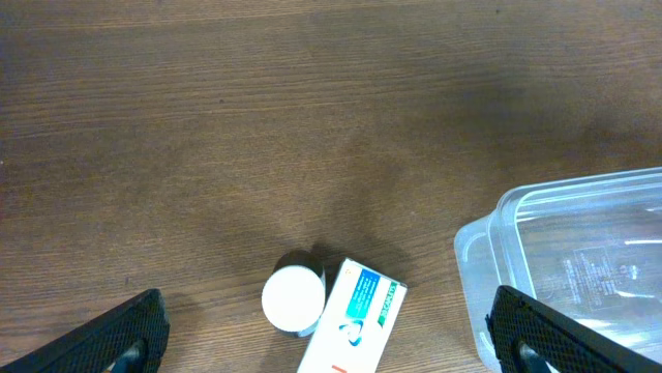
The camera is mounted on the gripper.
Am I, at my fingertips, closer than 11 cm to the white box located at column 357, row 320?
A. Yes B. No
Answer: B
What forward distance along the gripper's axis separates the fingertips from the white cap?
A. 5 cm B. 9 cm
Answer: A
How far left/right must the TCP travel to sit in line with the white cap, in centimeters? No need to be exact.
Answer: left by 2 cm
